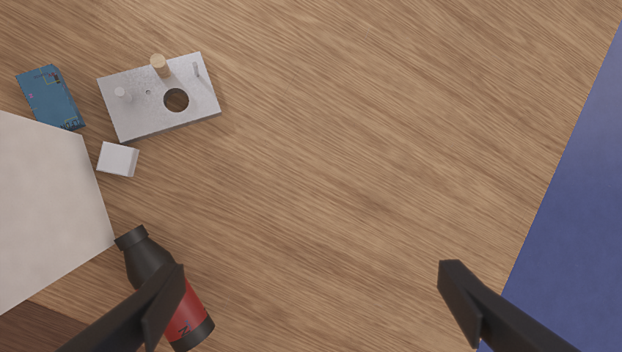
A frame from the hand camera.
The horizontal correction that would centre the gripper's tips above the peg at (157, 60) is 16.7 centimetres.
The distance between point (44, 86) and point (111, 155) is 9.2 centimetres.
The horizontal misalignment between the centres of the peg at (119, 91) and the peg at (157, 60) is 4.4 centimetres.
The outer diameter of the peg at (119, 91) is 0.9 centimetres.
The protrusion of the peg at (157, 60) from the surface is 4.2 centimetres.
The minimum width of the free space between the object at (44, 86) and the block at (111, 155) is 2.9 centimetres.
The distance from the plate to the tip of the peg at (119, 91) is 3.1 centimetres.
